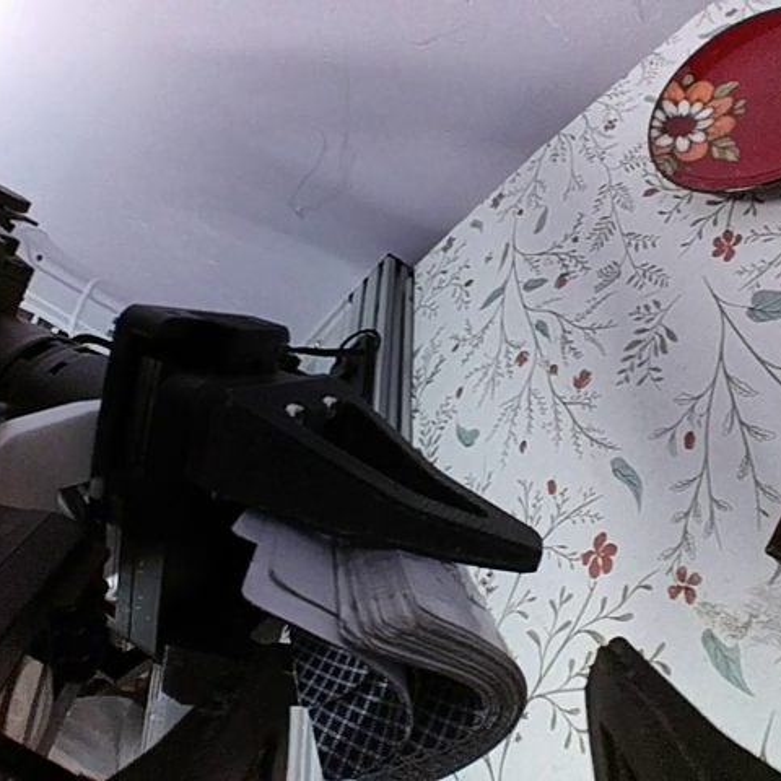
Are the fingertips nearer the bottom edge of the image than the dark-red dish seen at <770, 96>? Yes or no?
Yes

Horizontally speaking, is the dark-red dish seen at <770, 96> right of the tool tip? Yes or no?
Yes

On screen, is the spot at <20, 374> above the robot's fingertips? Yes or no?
Yes

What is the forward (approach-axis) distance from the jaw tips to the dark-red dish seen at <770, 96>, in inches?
8.9 in

